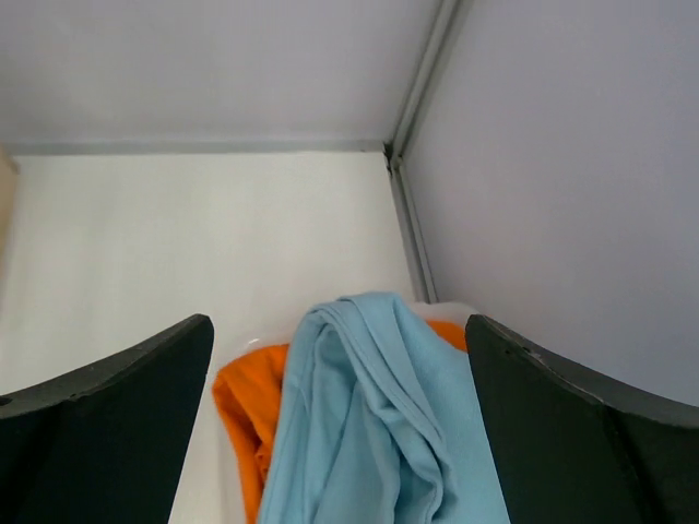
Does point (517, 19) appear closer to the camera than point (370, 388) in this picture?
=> No
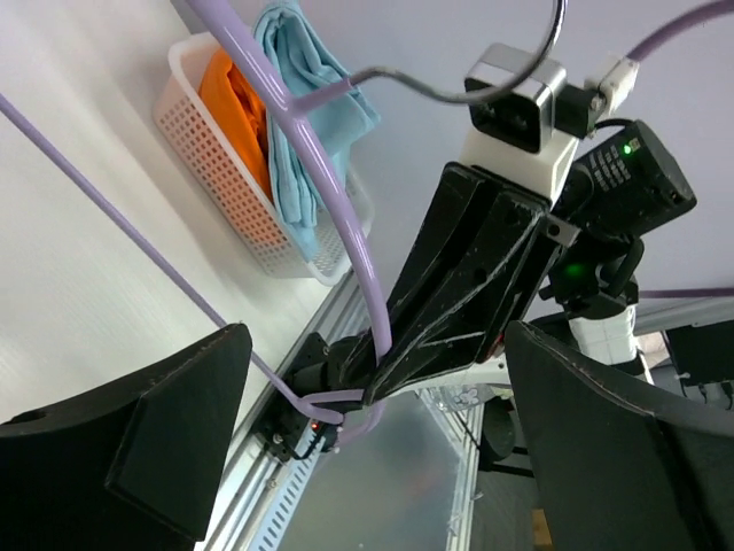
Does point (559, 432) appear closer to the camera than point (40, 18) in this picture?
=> Yes
